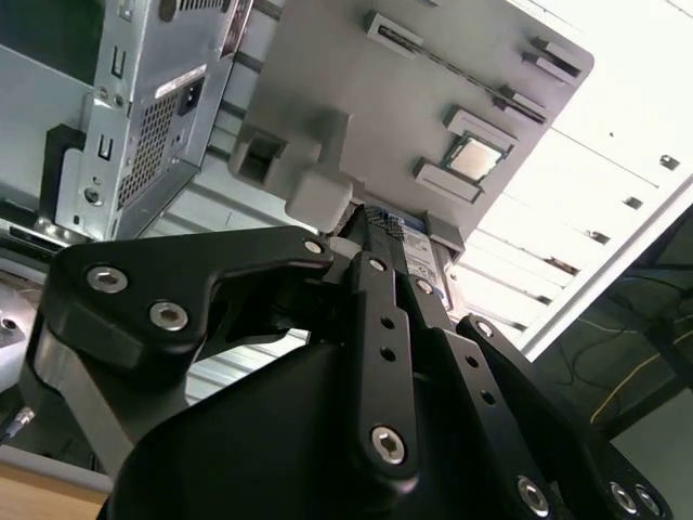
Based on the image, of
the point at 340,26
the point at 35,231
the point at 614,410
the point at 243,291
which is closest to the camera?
the point at 243,291

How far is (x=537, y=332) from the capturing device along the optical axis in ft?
1.490

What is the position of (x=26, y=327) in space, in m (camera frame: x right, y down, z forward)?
(-0.331, 0.073, 0.442)

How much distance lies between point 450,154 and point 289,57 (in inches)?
5.67

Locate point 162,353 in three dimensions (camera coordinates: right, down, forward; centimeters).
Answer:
(-2.8, 1.5, 6.6)

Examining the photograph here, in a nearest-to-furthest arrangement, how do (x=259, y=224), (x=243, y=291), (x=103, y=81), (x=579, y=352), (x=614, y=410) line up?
(x=243, y=291) < (x=103, y=81) < (x=259, y=224) < (x=579, y=352) < (x=614, y=410)

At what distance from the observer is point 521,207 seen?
37.9cm

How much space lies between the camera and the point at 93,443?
0.220 feet

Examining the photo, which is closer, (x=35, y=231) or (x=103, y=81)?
(x=103, y=81)

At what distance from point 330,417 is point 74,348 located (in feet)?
0.143

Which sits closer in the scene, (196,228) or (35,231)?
(35,231)

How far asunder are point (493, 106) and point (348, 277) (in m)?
0.265

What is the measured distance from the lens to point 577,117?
1.102 feet

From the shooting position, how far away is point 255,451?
0.201 ft

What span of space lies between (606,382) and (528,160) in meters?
1.633

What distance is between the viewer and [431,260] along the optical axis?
0.318m

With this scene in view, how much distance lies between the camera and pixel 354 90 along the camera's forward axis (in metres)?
0.325

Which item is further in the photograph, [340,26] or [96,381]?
[340,26]

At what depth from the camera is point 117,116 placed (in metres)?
0.178

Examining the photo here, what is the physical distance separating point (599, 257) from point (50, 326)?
1.446 feet

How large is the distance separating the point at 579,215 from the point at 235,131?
0.308m

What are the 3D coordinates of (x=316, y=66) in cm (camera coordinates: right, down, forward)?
(-2.1, -14.2, 31.8)

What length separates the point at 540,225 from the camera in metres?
0.388
